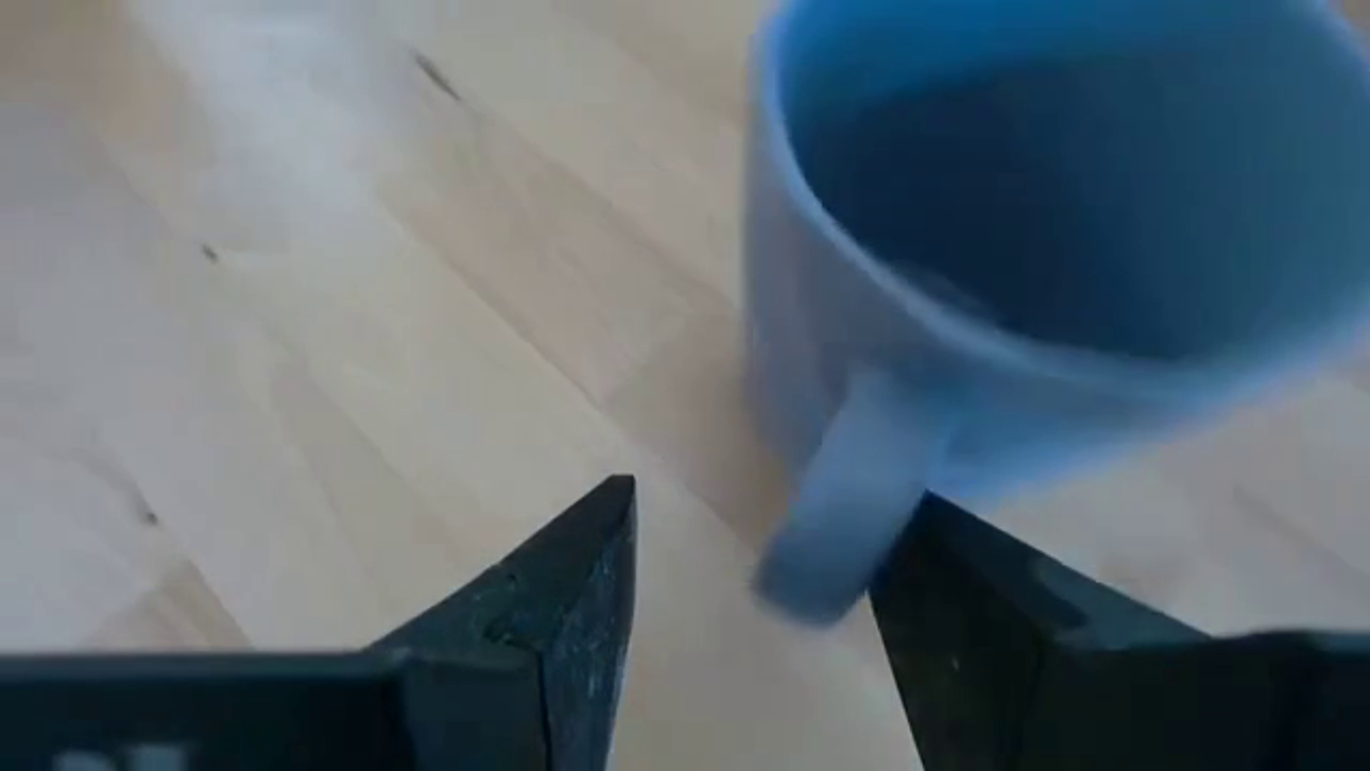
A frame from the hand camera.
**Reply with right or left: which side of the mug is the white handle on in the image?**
Left.

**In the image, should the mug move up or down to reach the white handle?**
Down.

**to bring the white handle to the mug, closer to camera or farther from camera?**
Farther.

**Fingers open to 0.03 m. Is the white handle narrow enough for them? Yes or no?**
Yes.

